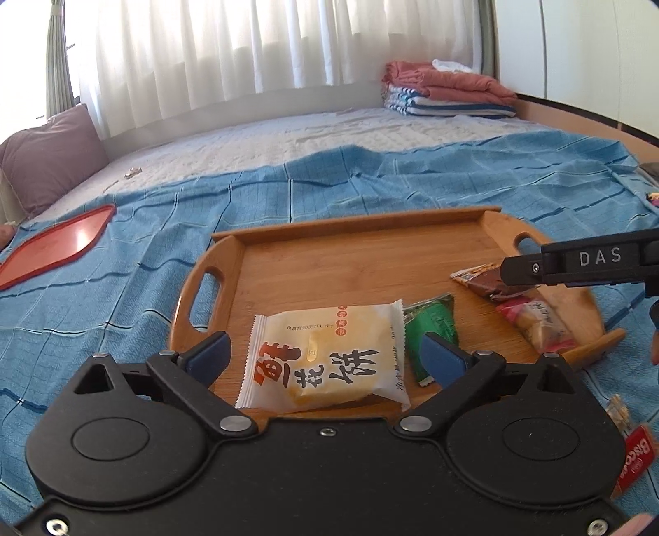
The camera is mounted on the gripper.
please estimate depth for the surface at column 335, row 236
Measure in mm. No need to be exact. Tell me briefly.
Maybe 357 millimetres.
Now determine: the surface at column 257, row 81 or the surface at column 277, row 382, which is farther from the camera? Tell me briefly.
My answer is the surface at column 257, row 81.
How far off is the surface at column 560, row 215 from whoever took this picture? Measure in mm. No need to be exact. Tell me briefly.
Looks like 367 millimetres.
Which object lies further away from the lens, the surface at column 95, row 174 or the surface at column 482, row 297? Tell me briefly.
The surface at column 95, row 174 is the farther one.
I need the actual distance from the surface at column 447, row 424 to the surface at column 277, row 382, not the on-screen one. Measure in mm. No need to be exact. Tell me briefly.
129 millimetres or so.
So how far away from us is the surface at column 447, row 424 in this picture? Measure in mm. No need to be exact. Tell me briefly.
Depth: 60 millimetres.
